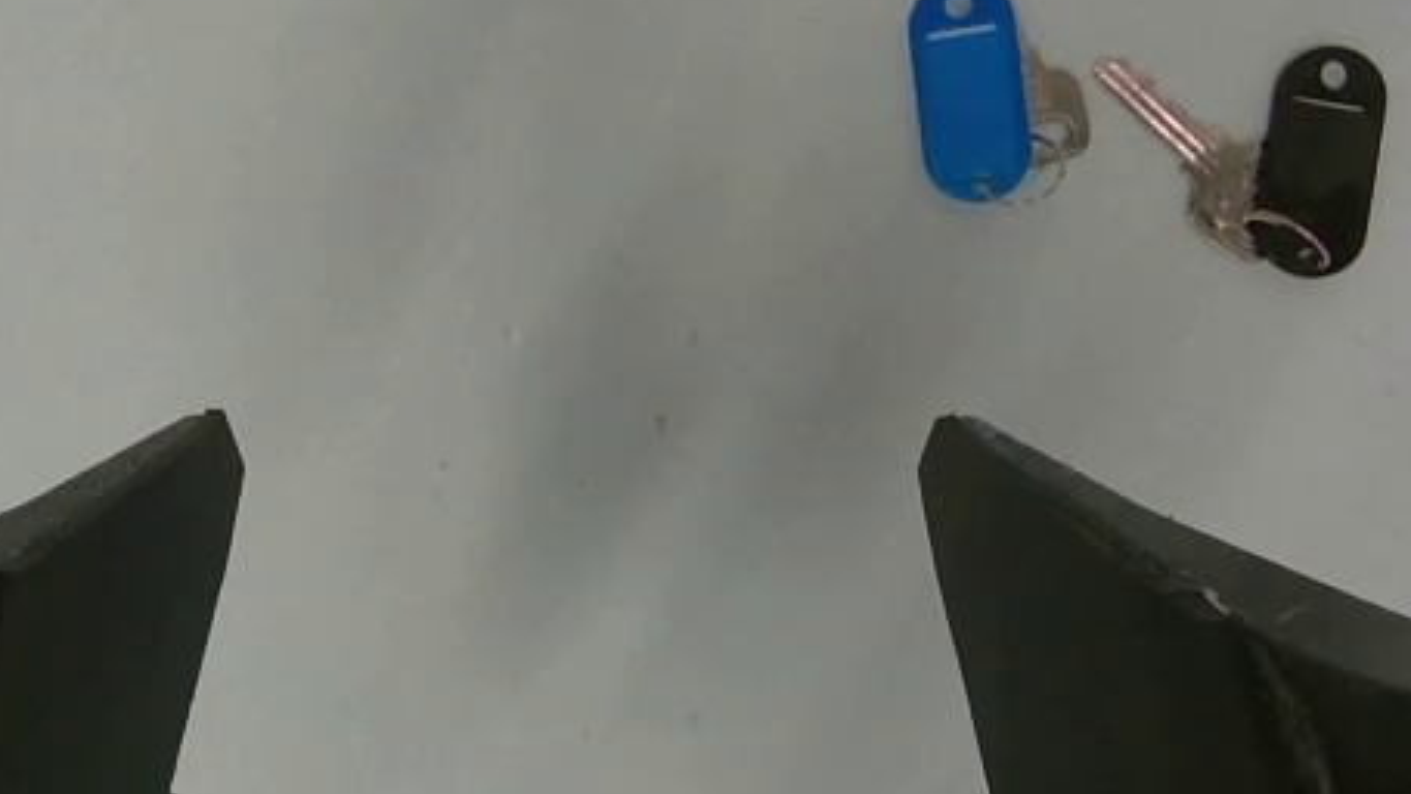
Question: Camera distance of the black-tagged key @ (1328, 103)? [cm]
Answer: roughly 24.7 cm

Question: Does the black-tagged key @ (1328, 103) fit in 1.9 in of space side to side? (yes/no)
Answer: yes

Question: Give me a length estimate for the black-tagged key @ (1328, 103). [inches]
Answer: roughly 1.9 in

